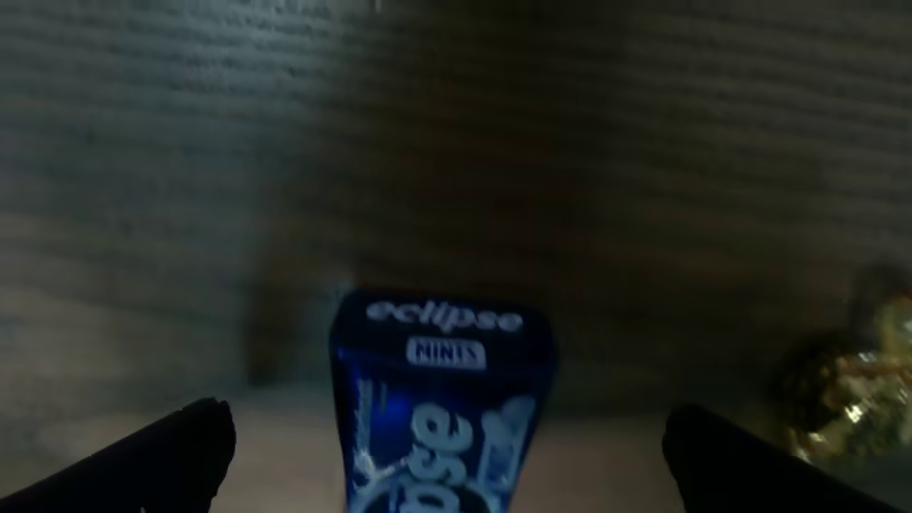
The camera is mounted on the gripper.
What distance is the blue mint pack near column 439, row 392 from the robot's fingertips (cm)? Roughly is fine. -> 3
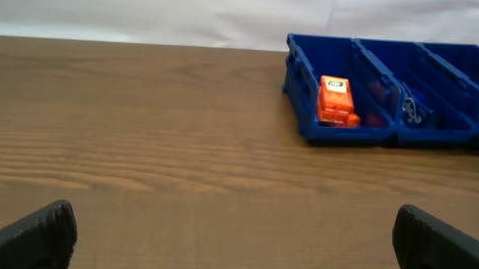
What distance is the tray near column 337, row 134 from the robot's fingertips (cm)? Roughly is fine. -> 30
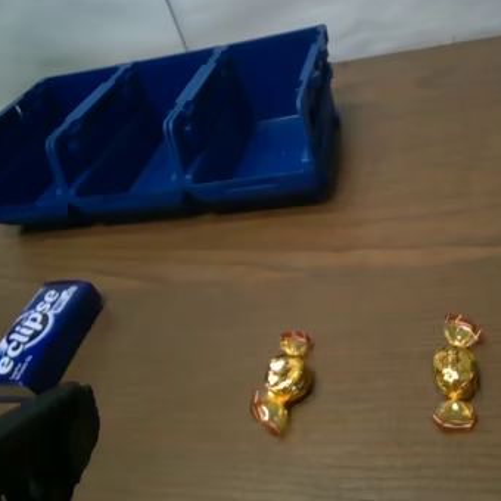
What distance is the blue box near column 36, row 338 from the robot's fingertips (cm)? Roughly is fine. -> 25
